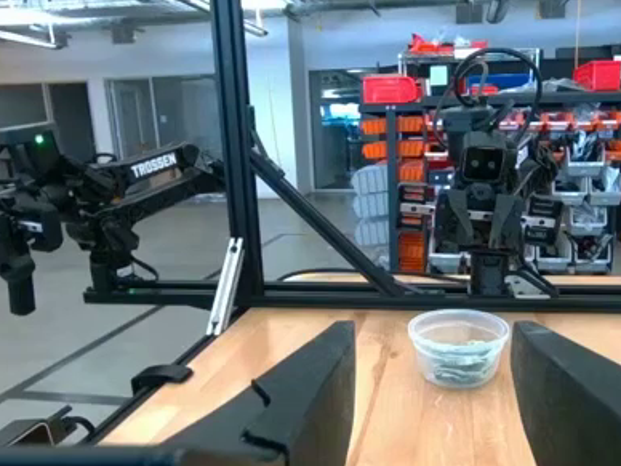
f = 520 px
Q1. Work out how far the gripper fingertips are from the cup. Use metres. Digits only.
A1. 0.399

